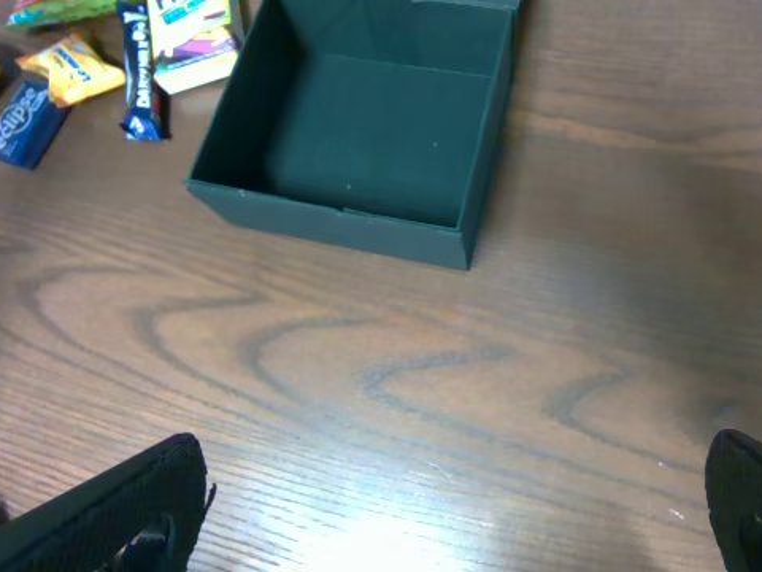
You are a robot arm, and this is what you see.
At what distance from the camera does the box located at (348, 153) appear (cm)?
43.7 cm

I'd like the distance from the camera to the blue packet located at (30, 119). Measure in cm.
44.9 cm

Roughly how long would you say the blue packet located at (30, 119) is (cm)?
7.0 cm

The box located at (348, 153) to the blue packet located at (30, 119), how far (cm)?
28.5 cm

